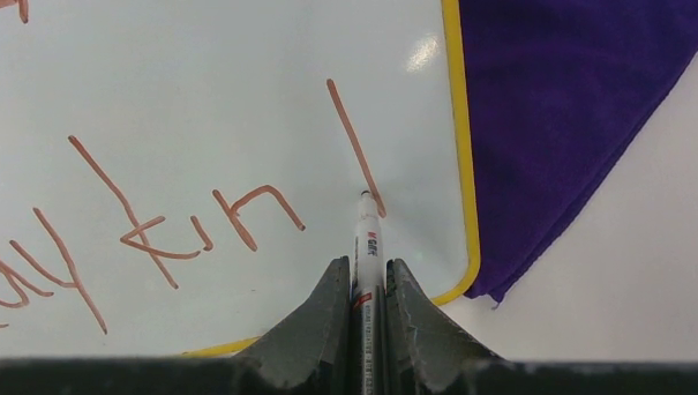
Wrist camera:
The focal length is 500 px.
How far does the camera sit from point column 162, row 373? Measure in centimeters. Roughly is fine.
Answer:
I'd estimate 3 centimeters.
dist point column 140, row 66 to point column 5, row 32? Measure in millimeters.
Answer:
Around 42 millimeters.
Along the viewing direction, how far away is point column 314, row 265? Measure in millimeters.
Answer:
Looks like 230 millimeters.
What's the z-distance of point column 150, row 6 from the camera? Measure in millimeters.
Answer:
It's about 169 millimeters away.
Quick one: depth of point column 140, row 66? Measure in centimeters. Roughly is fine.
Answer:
Close to 18 centimeters.
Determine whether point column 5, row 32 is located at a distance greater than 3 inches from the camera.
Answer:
yes
